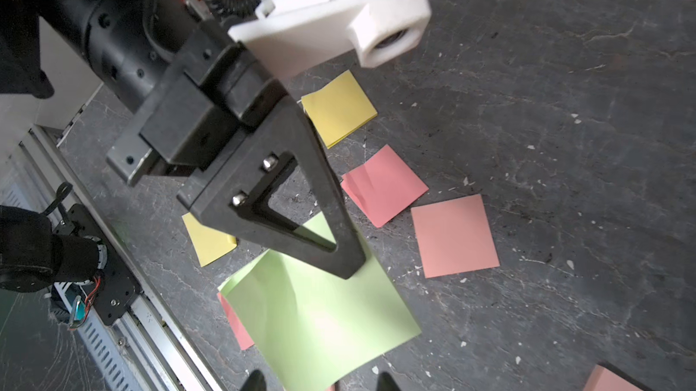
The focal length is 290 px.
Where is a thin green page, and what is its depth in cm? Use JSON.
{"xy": [319, 321], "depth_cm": 15.2}
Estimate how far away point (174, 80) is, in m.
0.10
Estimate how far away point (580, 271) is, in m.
0.29
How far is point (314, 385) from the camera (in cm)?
15.7
